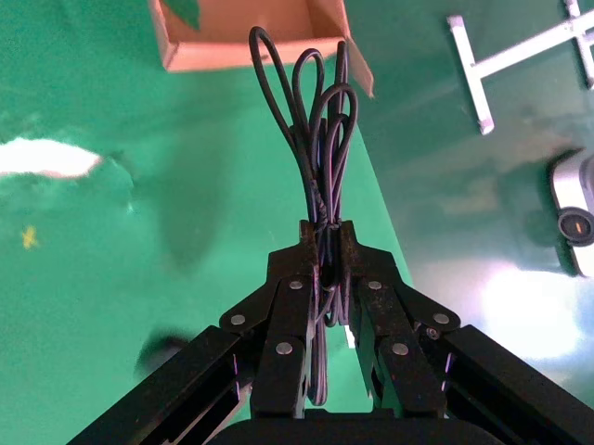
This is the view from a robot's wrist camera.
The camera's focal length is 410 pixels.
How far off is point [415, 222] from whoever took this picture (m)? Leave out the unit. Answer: 0.545
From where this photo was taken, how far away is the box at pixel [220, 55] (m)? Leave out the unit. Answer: 0.354
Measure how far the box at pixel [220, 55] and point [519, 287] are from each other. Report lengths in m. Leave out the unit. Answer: 0.581
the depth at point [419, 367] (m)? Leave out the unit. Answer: 0.082
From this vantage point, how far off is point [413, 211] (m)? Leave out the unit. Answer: 0.545
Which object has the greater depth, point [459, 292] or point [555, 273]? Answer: point [555, 273]
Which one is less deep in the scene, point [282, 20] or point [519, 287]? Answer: point [282, 20]
